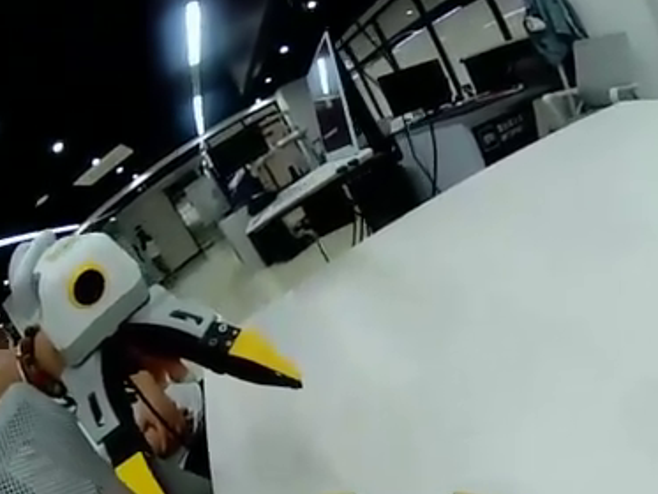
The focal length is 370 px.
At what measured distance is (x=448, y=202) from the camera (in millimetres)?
579

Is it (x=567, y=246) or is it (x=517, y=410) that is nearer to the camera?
(x=517, y=410)

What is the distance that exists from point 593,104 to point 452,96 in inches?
45.88

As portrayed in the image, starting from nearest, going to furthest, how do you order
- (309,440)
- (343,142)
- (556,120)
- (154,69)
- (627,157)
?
(309,440) → (627,157) → (343,142) → (556,120) → (154,69)

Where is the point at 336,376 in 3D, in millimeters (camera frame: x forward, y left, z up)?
(305, -5, -110)

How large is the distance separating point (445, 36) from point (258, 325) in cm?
418.7

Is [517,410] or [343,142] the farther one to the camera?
[343,142]

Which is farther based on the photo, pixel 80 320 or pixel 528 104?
pixel 528 104

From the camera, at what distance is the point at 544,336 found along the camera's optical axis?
0.715ft

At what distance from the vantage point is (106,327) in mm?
210

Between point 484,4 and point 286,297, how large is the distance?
377.4 cm

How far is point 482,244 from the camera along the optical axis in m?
0.39

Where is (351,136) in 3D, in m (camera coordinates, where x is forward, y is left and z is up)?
(0.672, -0.037, 0.205)

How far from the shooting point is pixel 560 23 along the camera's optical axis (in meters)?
1.66

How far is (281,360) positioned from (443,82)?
2.89 metres

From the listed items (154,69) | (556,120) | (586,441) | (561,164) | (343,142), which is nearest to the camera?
(586,441)

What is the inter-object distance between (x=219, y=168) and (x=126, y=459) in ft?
11.75

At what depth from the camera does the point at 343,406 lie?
26.5cm

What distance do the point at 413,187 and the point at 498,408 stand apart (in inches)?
90.92

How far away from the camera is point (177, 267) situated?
5246mm

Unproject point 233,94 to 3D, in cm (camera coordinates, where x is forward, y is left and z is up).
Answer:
(486.9, 138.5, 217.5)

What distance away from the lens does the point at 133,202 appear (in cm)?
517.6

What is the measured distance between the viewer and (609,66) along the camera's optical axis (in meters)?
1.55
